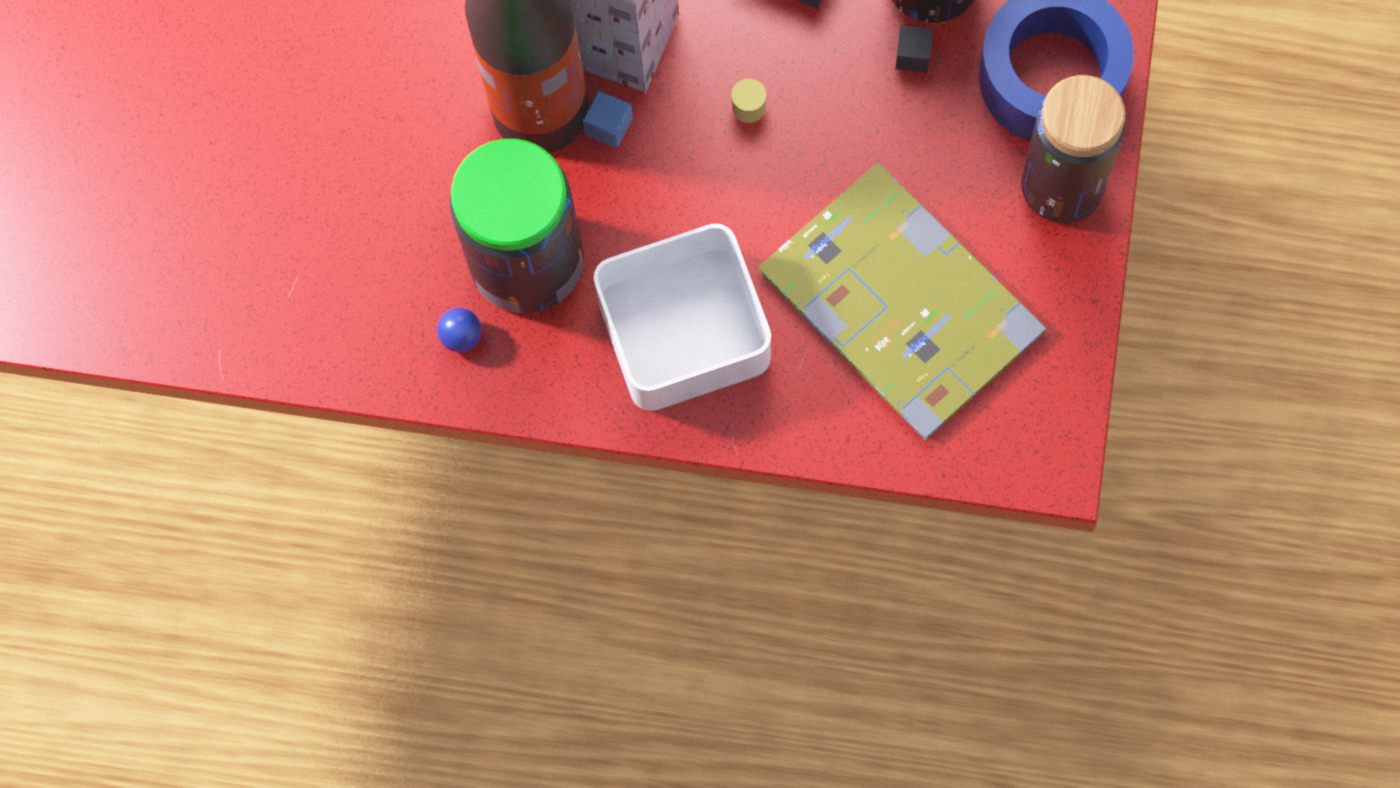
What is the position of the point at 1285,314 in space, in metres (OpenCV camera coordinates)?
(0.627, -0.085, 2.735)

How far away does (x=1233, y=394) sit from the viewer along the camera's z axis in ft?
8.892

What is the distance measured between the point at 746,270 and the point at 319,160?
0.356m

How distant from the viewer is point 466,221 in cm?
181.7

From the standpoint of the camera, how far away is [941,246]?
194.9cm

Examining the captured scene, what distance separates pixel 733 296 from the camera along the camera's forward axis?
6.395 feet

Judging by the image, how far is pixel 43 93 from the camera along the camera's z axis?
6.618 feet

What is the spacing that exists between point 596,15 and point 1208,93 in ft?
3.655

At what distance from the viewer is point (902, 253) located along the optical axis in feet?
6.393

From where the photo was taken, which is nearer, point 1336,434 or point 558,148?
point 558,148

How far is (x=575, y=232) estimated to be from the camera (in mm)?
1884

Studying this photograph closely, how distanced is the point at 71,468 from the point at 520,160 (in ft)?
3.515

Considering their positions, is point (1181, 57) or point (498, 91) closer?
point (498, 91)

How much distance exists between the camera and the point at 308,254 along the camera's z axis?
197.2 cm

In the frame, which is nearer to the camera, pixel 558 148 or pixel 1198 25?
pixel 558 148

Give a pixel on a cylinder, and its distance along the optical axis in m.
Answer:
(749, 100), 1.973 m

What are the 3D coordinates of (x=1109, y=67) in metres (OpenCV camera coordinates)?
(0.312, -0.249, 1.947)

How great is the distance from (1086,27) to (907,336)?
283mm
